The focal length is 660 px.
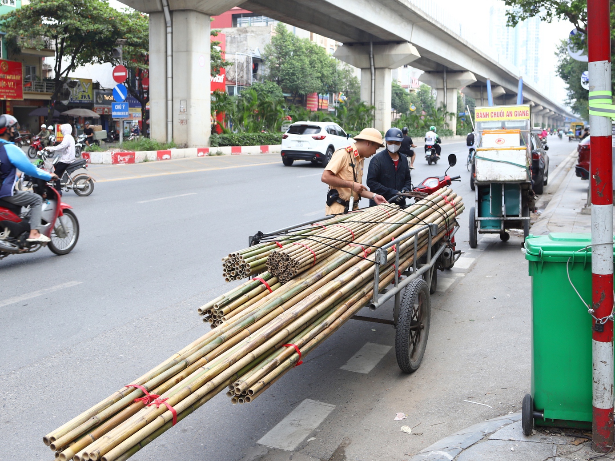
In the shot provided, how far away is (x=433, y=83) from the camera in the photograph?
202ft

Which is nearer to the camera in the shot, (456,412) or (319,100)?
(456,412)

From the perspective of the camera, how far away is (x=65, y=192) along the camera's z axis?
1440 centimetres

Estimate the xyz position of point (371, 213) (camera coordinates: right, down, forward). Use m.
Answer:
(0.54, -0.14, 5.61)

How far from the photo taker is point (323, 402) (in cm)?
431

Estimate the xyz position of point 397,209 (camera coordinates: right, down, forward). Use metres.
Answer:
(0.79, -0.18, 5.78)

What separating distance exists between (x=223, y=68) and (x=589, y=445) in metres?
49.6

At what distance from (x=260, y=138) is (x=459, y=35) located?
23365 mm

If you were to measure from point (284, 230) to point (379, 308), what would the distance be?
182 cm

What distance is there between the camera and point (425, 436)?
3886 millimetres

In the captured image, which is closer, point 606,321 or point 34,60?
point 606,321

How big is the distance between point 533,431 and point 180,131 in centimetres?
2485

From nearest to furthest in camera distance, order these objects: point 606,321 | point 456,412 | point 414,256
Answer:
point 606,321 → point 456,412 → point 414,256

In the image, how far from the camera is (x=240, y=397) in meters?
2.96

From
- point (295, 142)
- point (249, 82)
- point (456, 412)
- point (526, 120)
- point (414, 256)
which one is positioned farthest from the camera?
point (249, 82)

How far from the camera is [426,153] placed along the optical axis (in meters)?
24.3

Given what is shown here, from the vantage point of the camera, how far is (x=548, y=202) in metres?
15.2

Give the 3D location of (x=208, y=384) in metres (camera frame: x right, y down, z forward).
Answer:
(-0.43, 0.67, 2.88)

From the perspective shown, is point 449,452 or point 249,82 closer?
point 449,452

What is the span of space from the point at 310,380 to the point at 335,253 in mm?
952

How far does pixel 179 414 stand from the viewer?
2728 millimetres

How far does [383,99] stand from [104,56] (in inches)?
723

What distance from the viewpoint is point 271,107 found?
34755 millimetres
